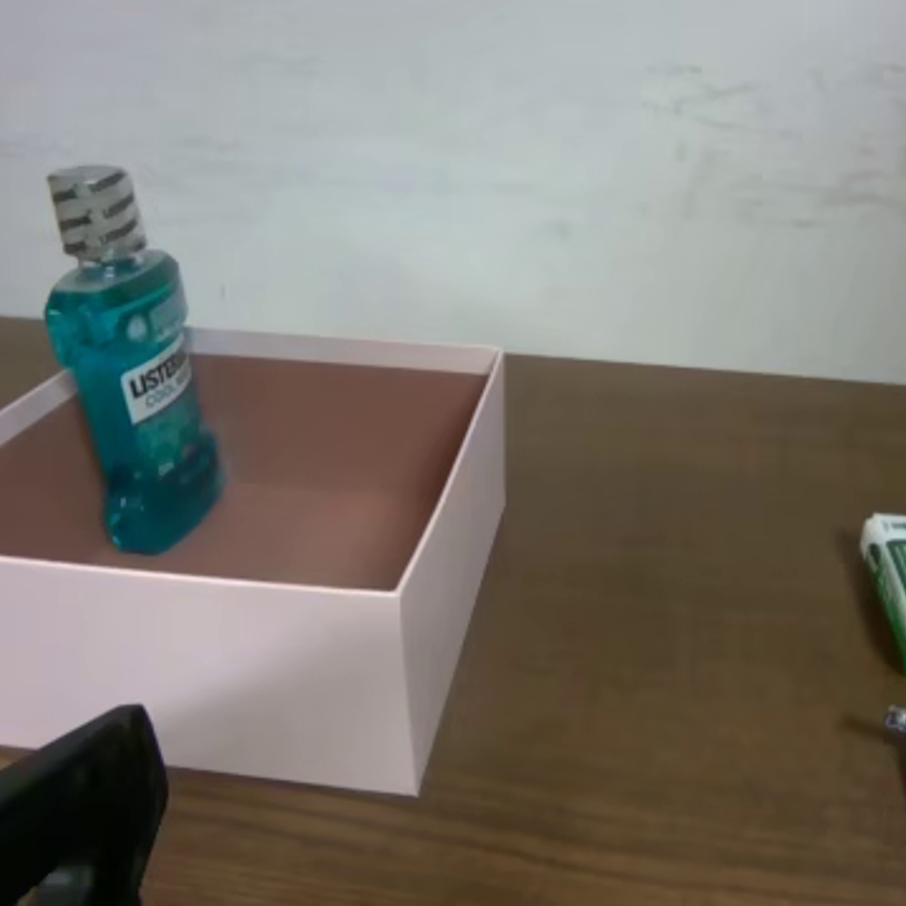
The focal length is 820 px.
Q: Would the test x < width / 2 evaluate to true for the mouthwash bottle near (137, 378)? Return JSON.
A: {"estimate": "yes"}
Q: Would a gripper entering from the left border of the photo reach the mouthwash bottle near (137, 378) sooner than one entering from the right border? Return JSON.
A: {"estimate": "yes"}
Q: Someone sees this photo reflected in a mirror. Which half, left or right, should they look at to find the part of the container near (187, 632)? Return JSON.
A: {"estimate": "right"}
